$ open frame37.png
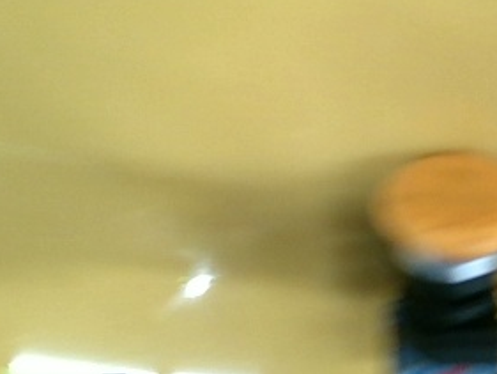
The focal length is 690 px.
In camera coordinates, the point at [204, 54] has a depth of 18 centimeters.
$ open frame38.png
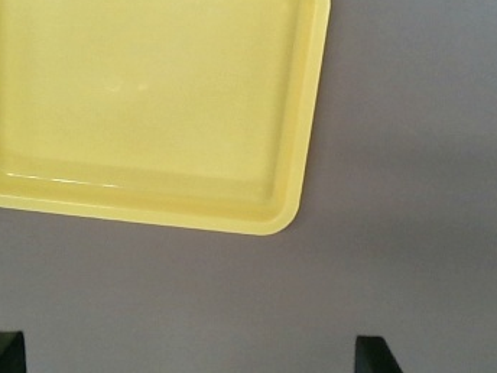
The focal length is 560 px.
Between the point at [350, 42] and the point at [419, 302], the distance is 30 centimeters.
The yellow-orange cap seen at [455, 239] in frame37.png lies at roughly 17 centimeters from the camera.
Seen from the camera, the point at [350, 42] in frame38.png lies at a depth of 54 centimeters.
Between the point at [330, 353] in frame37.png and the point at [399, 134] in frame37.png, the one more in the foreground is the point at [399, 134] in frame37.png.
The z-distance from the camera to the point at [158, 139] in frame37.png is 20 centimeters.
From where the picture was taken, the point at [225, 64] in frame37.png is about 18 centimeters away.
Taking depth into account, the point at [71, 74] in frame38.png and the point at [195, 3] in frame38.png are 14 centimeters apart.
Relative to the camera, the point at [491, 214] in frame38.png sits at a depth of 60 centimeters.
